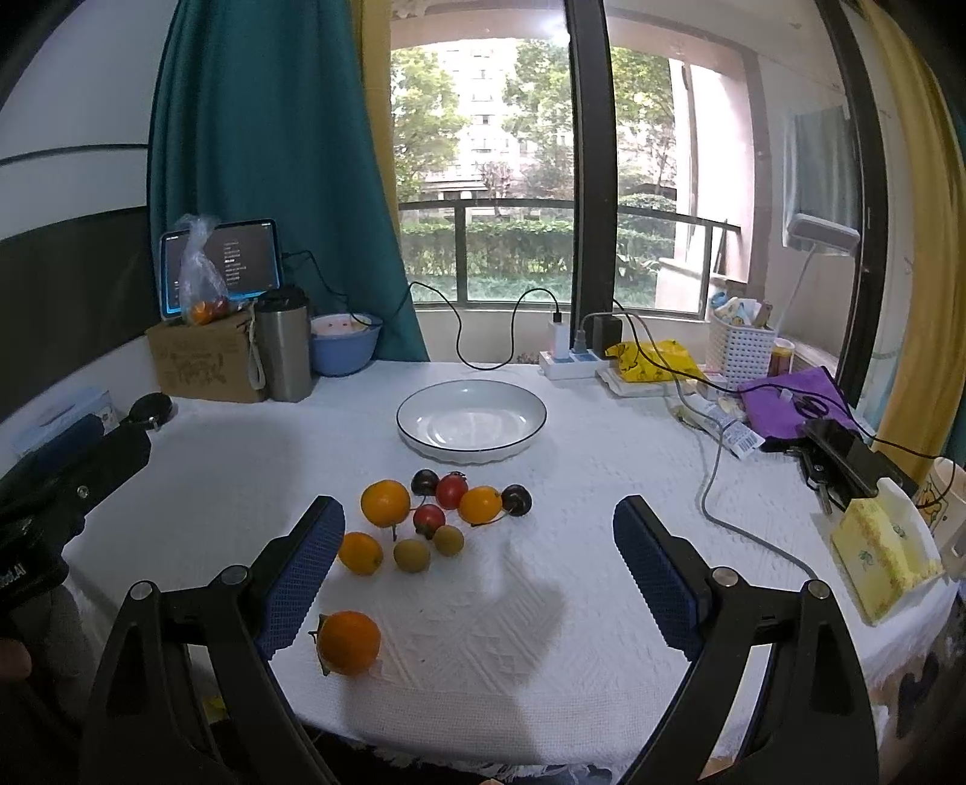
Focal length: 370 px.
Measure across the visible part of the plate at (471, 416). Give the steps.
Physical span ≈ 17.6 cm
Edges: (397, 424), (548, 418)
Apparent span = √((548 − 397)² + (424 − 418)²) = 151 px
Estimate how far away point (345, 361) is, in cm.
59.0
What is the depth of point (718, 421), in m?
0.396
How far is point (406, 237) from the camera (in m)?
2.028
